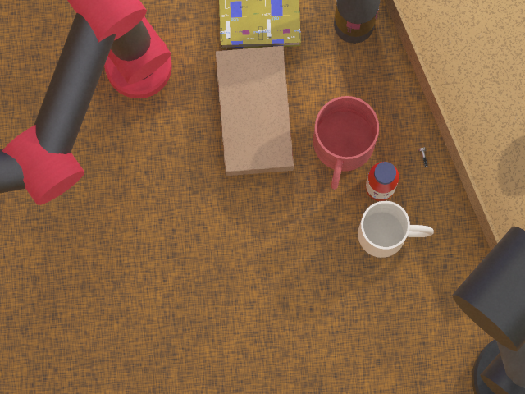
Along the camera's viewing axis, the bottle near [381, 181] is 2.7 m out.
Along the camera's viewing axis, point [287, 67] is 2.9 m out.
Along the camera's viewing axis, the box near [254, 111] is 2.8 m out.
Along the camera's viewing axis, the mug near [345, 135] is 2.9 m out.
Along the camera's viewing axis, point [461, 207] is 2.8 m out.
